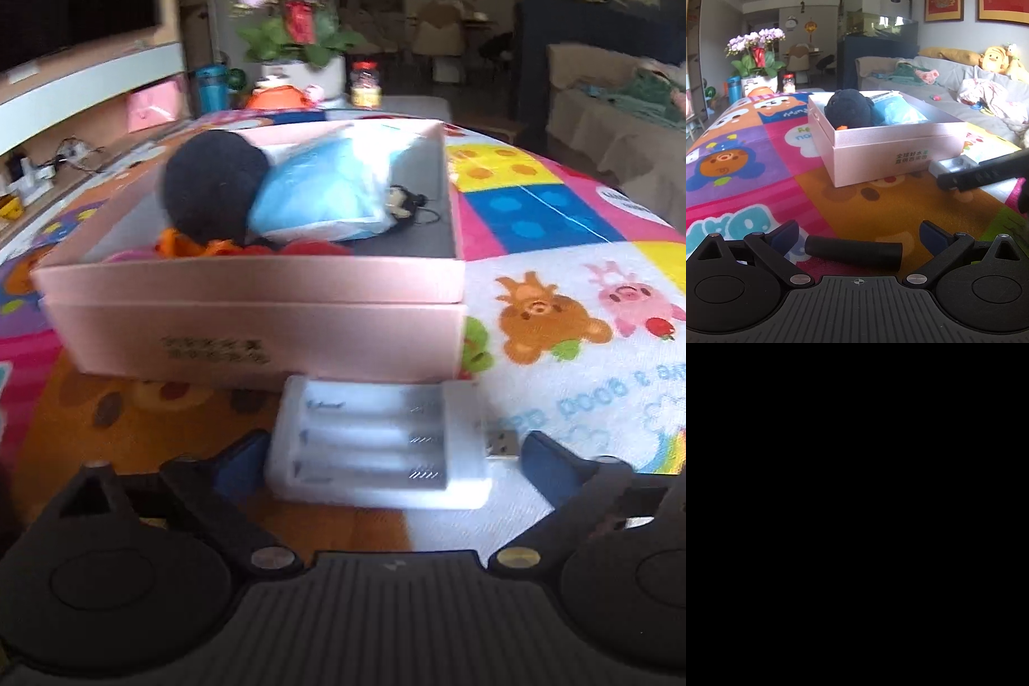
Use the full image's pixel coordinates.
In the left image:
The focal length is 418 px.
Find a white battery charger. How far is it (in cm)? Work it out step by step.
Position in the image: (379, 445)
Edges: (272, 441), (486, 445)
Apparent span = sqrt((486 - 272)^2 + (445 - 441)^2) = 214 px
Actual span ≈ 6.5 cm
Depth = focal length * actual span / apparent span = 418 * 6.5 / 214 = 12.7 cm
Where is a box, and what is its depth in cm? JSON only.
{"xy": [256, 328], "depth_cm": 15.4}
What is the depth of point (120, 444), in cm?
15.6
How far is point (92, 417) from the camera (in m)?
0.17
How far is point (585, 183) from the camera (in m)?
0.34
